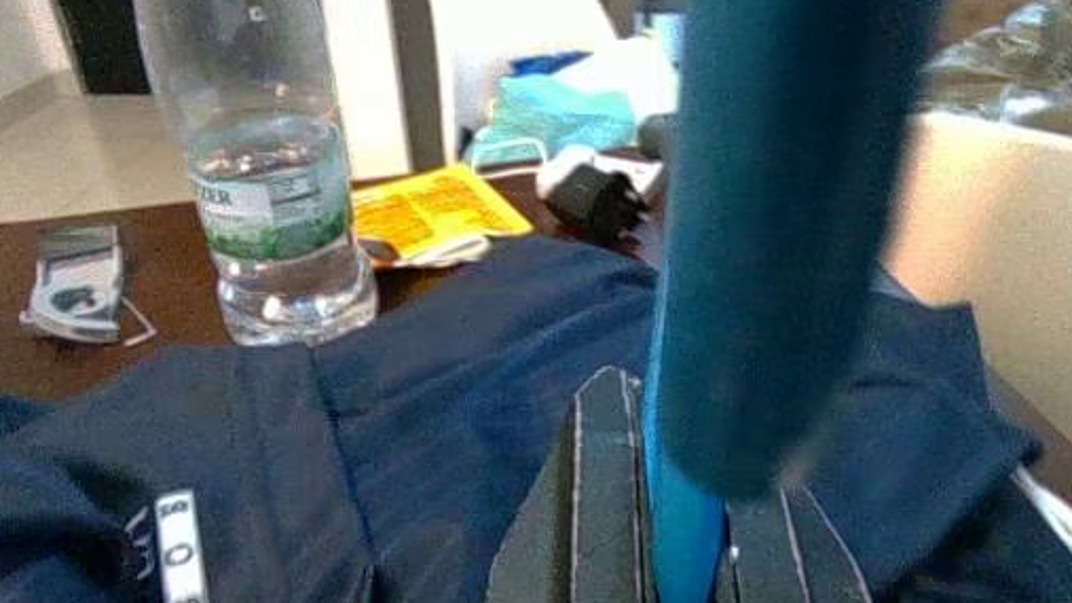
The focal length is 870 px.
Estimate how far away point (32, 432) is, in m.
0.292
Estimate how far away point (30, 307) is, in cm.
44.8
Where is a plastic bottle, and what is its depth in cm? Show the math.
Pixel: (246, 130)
Edge pixels: (146, 71), (325, 36)
Size in pixels = √((325 − 146)² + (71 − 36)²) = 182 px
True size ≈ 6.7 cm
Depth = focal length × true size / size in pixels = 870 × 6.7 / 182 = 32.0 cm
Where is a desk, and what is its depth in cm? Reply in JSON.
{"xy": [3, 364], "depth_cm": 42.3}
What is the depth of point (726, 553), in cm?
7.3
